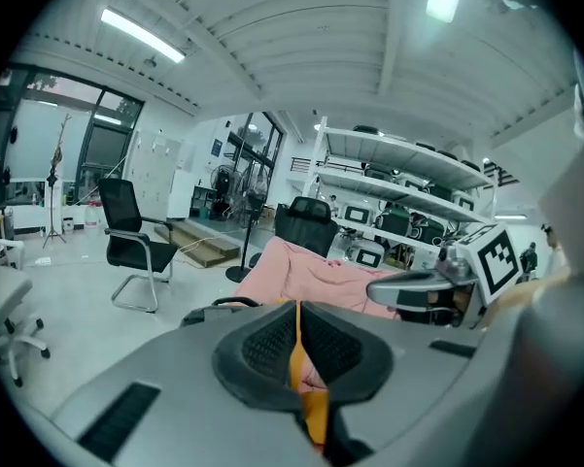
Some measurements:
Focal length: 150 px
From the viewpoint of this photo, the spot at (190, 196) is 300 cm away.
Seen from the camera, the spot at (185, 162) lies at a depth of 280 cm.
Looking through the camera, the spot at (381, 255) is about 132 cm away.
